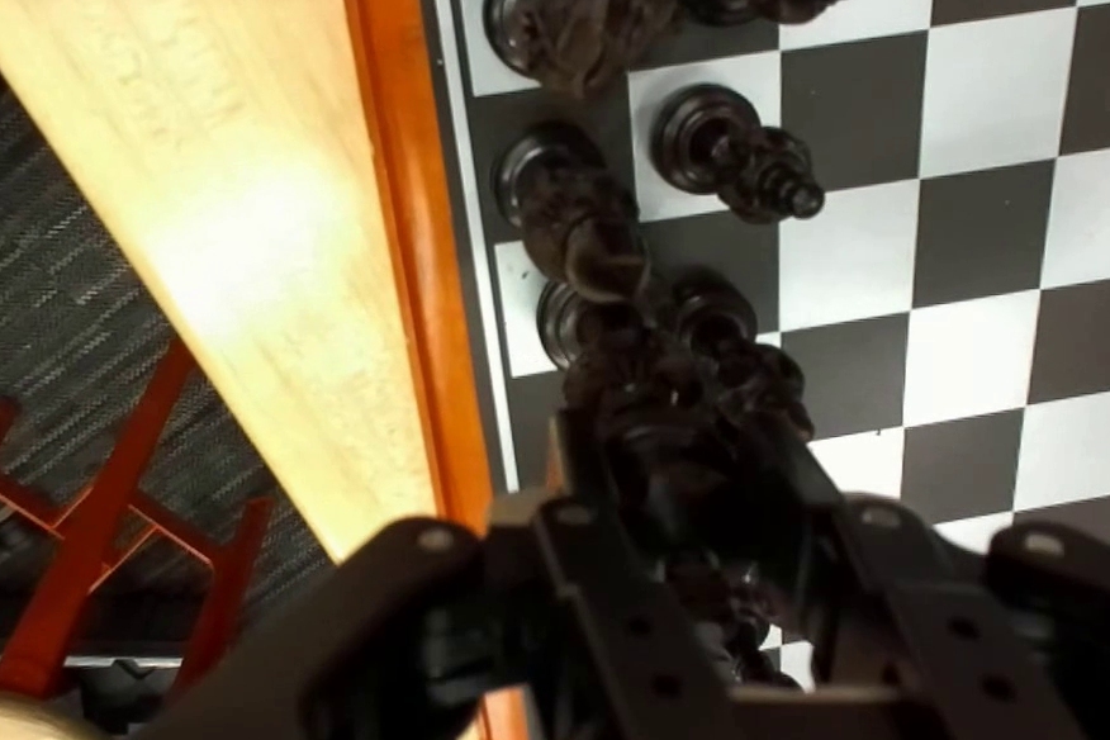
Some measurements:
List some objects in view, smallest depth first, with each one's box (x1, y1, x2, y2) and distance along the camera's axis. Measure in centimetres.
- black chess piece: [495, 123, 650, 303]; 18.3 cm
- black chess piece: [650, 85, 825, 223]; 23.3 cm
- black chess piece: [673, 269, 815, 440]; 25.6 cm

